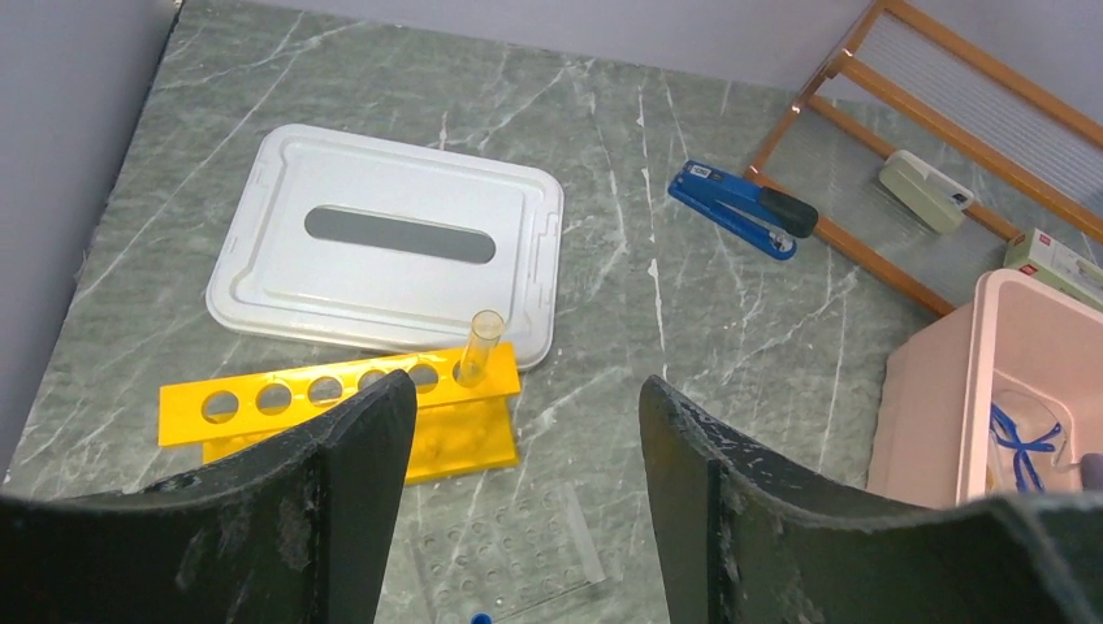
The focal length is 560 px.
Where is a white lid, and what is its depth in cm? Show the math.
Position in the image: (392, 237)
Opposite edges: (232, 222), (557, 268)
Apparent size = √((557 − 232)² + (268 − 222)²) = 328 px
True size ≈ 29.0 cm
Distance from the camera = focal length × true size ÷ apparent size = 560 × 29.0 ÷ 328 = 49.5 cm
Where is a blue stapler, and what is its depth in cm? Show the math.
Position in the image: (768, 217)
Opposite edges: (683, 166), (801, 237)
Apparent size = √((801 − 683)² + (237 − 166)²) = 138 px
True size ≈ 14.2 cm
Distance from the camera = focal length × true size ÷ apparent size = 560 × 14.2 ÷ 138 = 57.6 cm
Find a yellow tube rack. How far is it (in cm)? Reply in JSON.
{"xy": [465, 442], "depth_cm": 45.1}
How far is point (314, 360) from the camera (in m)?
0.467
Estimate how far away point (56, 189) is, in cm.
45.7
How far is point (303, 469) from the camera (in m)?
0.083
